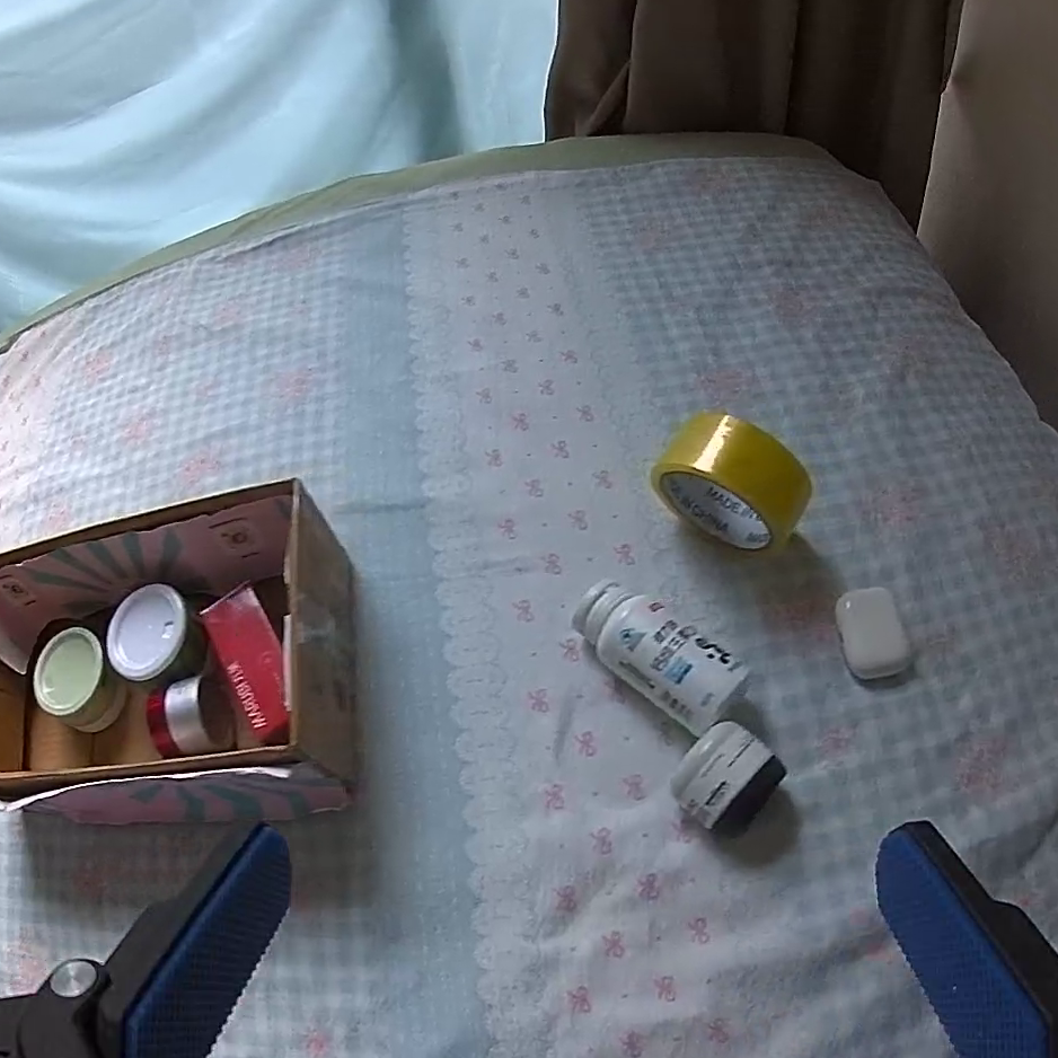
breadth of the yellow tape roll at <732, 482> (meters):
0.091
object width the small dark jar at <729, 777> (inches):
2.0
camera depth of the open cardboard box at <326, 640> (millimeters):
390
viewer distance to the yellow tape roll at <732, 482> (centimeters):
37.8
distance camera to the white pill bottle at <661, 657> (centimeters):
38.6
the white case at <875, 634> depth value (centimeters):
41.1
